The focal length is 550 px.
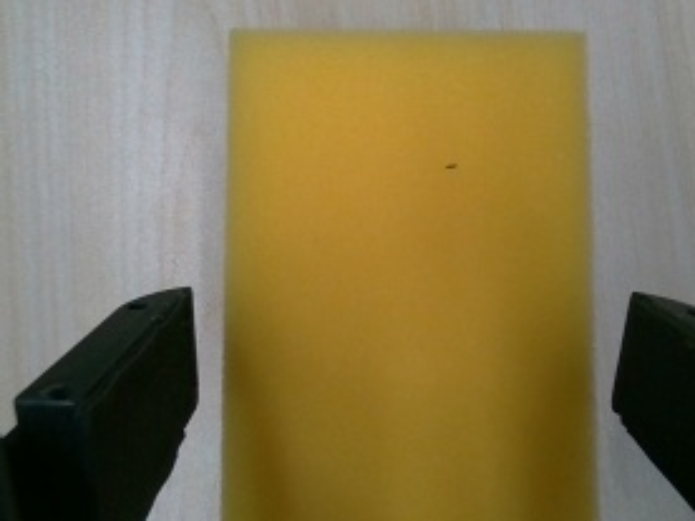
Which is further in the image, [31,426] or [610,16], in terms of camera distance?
[610,16]

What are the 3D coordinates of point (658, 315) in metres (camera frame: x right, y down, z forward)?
(0.047, 0.008, 0.082)

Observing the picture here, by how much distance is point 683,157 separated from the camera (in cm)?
13.8

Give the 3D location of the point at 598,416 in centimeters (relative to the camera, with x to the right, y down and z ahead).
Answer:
(5.8, 3.6, 12.4)

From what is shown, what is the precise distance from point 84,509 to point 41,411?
1.3 cm

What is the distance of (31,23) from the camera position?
14.2cm

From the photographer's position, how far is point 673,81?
140 millimetres

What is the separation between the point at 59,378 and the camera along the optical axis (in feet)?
0.217

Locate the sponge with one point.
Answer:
(406, 303)

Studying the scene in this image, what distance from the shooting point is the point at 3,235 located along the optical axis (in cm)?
13.8

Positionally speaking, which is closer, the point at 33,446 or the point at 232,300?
the point at 33,446

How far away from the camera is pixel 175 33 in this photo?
14.2cm

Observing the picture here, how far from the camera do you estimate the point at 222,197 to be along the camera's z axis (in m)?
0.138

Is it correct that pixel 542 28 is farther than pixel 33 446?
Yes

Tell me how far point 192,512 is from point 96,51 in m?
0.119

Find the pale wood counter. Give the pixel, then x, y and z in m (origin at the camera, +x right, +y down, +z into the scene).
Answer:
(71, 137), at (-0.070, -0.031, 0.140)

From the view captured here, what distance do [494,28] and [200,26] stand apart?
75 mm

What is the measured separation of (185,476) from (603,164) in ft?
0.428

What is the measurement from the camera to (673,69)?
140mm
